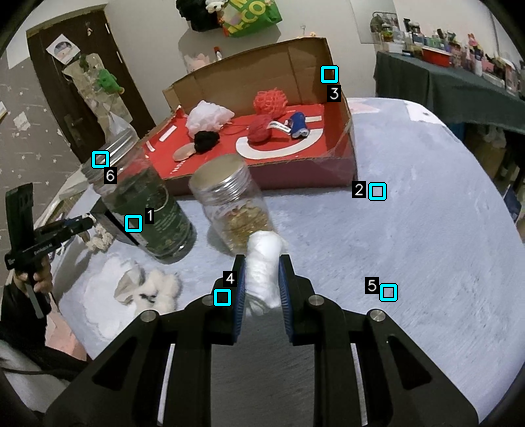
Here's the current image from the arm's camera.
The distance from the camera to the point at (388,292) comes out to 10.9 cm.
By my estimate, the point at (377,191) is 17.2 cm from the camera.
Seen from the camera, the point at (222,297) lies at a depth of 8.1 cm.
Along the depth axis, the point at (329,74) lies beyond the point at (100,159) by 19.2 cm.
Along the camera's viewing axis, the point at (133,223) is 14.6 cm out.
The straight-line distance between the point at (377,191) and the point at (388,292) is 10.0 cm.
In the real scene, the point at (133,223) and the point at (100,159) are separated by 6.0 cm, point to point.
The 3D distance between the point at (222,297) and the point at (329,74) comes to 39.0 cm.
